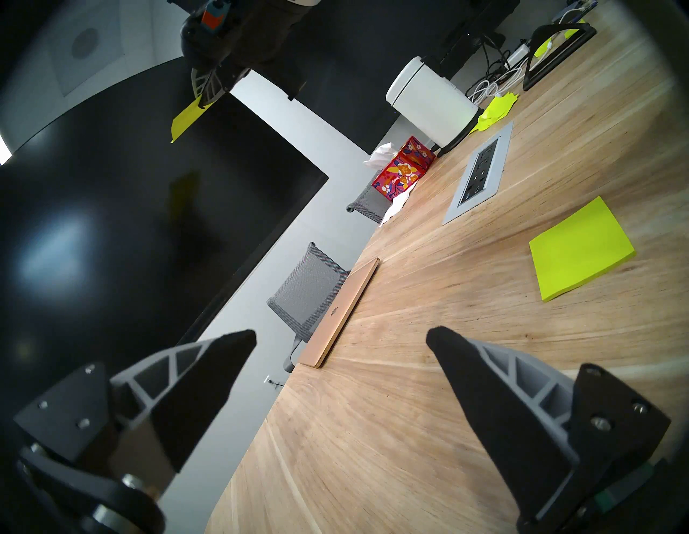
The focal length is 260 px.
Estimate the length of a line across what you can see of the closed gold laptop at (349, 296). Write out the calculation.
Actual size ≈ 31.2 cm
Endpoints: (307, 365), (372, 259)
Size in the image = √((372 − 307)² + (365 − 259)²) = 124 px
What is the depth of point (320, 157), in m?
2.589
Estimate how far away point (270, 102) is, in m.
2.366
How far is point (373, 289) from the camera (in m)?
0.576
